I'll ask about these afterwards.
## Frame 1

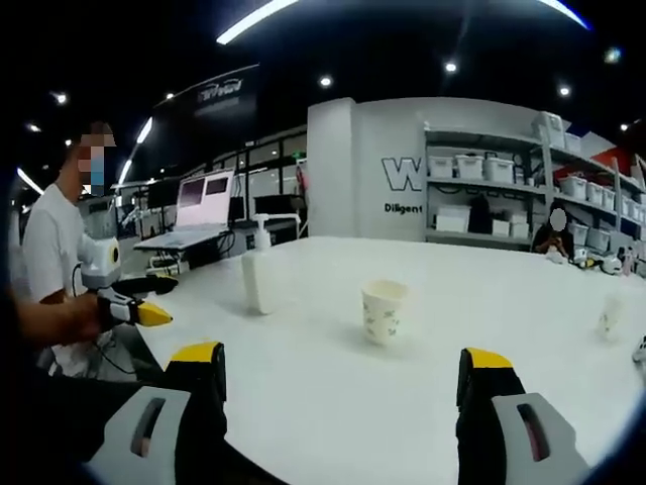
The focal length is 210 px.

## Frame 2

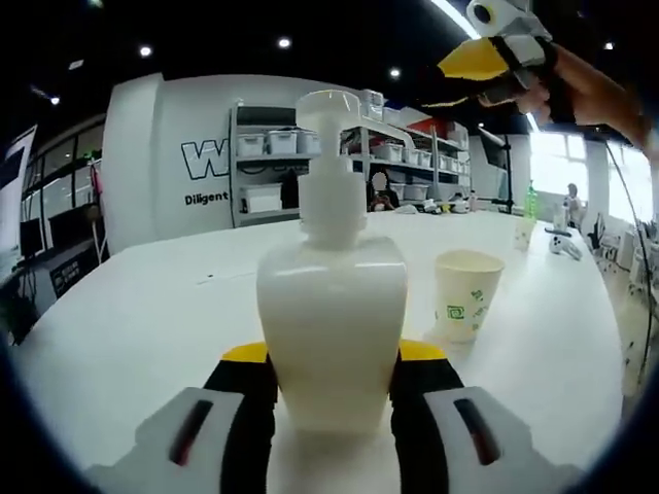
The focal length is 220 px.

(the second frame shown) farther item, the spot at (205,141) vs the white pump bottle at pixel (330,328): spot at (205,141)
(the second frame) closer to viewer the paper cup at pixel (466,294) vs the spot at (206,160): paper cup at pixel (466,294)
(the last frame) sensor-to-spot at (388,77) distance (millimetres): 2873
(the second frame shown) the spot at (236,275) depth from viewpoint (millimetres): 406
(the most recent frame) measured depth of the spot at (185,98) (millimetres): 1808
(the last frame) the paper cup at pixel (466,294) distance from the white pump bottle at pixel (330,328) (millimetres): 150
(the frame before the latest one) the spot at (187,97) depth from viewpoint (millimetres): 567
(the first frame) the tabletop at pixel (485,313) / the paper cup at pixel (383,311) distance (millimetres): 248
